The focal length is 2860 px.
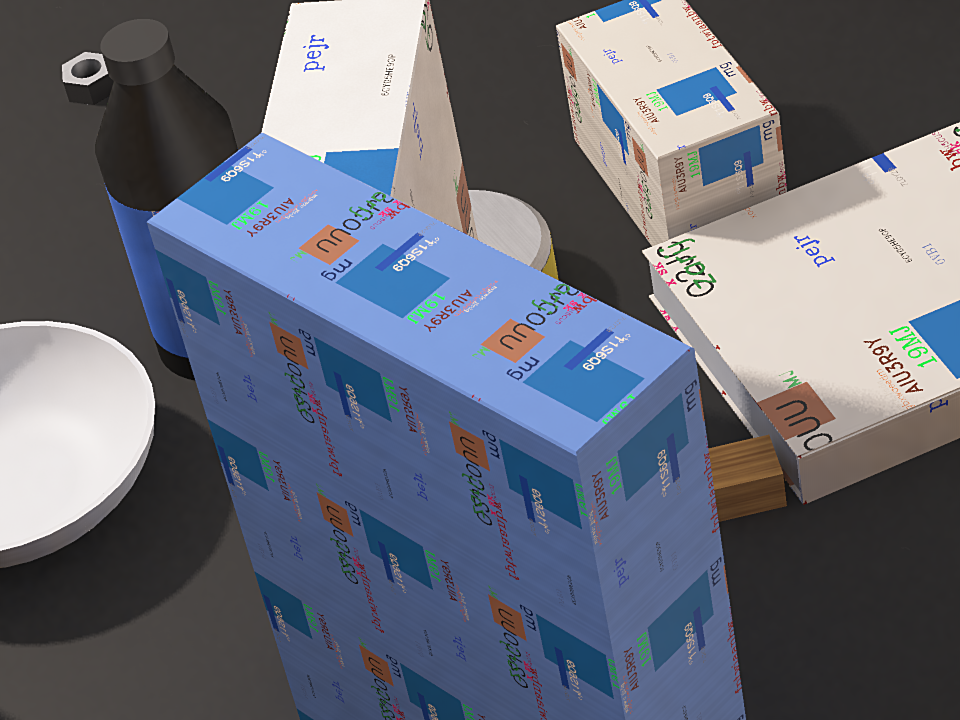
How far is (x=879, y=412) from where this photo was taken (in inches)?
47.80

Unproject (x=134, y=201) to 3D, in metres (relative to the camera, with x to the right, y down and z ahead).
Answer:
(-0.153, -0.070, 1.263)

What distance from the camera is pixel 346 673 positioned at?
1105 millimetres

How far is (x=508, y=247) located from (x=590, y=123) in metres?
0.096

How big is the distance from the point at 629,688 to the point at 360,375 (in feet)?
0.452

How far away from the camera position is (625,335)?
90.6 cm

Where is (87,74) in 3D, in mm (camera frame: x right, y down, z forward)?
(-208, -151, 1517)

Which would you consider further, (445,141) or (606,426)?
(445,141)

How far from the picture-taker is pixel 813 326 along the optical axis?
1.258m

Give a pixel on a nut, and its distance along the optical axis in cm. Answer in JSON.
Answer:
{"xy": [86, 79], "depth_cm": 149.7}

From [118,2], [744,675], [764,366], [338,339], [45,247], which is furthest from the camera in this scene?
[118,2]

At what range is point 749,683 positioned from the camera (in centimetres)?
115.7

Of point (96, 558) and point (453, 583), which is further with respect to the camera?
point (96, 558)

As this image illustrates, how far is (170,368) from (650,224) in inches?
9.26

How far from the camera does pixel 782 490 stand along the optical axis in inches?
47.89

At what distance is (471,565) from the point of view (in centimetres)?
96.9

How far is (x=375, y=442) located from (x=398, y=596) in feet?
0.281

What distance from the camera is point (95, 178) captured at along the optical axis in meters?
1.458
